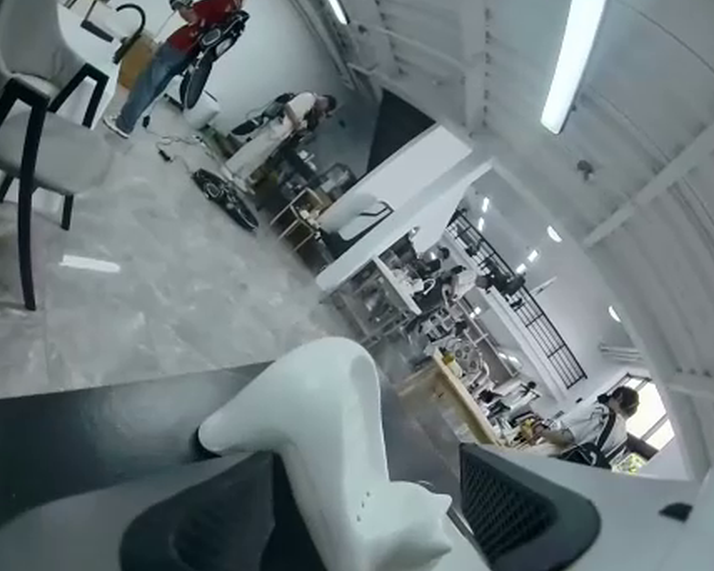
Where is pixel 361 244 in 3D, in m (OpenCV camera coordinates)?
(0.048, -0.486, 3.000)

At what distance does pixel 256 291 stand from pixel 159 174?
4.374ft

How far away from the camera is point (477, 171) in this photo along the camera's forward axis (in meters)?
2.752

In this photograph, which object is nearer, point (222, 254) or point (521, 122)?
point (222, 254)

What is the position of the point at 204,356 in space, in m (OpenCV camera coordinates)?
(-0.740, 0.322, 1.082)

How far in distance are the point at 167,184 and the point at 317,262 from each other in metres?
1.916

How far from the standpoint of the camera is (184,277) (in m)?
1.325

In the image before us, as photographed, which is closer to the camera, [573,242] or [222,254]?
[222,254]

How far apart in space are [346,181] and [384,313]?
2.809 meters

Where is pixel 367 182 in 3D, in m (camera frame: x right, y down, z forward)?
(0.144, -1.434, 3.461)

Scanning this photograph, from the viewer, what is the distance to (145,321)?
924 millimetres

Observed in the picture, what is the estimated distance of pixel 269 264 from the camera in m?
2.415

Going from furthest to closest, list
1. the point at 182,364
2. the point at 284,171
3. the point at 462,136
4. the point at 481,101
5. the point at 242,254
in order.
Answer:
the point at 284,171 > the point at 462,136 > the point at 481,101 > the point at 242,254 > the point at 182,364

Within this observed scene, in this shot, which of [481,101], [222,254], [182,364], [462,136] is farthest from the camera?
[462,136]

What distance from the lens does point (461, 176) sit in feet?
9.027

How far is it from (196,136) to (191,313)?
3.488m

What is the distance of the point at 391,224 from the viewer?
292.0 centimetres

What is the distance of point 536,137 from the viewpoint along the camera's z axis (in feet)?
6.956

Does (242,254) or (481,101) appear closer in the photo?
(242,254)

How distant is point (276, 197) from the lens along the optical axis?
3.348 meters

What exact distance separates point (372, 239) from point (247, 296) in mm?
1666

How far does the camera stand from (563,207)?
90.41 inches

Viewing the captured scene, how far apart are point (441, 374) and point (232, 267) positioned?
167.0cm
